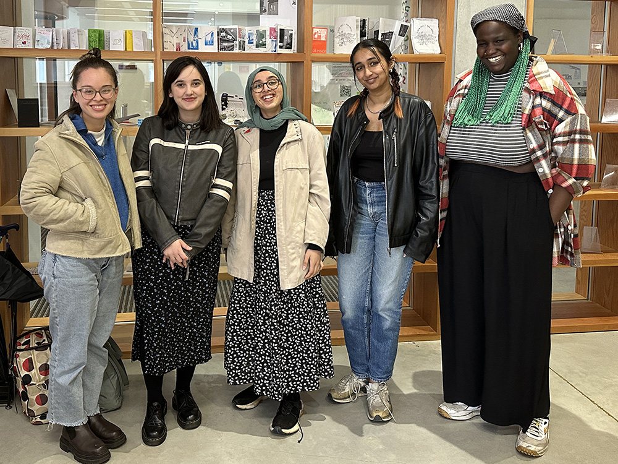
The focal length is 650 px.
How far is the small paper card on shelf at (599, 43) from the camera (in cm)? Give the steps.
Endpoints: (599, 30), (599, 55)
Real size ≈ 16.4 cm
Size in pixels = 55 - 30 = 25 px
Depth = focal length * real size / size in pixels = 650 * 16.4 / 25 = 426.4 cm
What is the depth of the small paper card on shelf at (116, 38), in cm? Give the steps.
Endpoints: (117, 29), (117, 50)
Real size ≈ 11.9 cm
Size in pixels = 50 - 29 = 21 px
Depth = focal length * real size / size in pixels = 650 * 11.9 / 21 = 368.3 cm
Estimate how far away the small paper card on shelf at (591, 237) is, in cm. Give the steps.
Endpoints: (591, 225), (591, 253)
Real size ≈ 19.1 cm
Size in pixels = 253 - 225 = 28 px
Depth = focal length * real size / size in pixels = 650 * 19.1 / 28 = 443.4 cm
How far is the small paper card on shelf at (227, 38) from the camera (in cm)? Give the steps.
Endpoints: (227, 26), (227, 51)
Real size ≈ 15.0 cm
Size in pixels = 51 - 26 = 25 px
Depth = focal length * real size / size in pixels = 650 * 15.0 / 25 = 390.0 cm
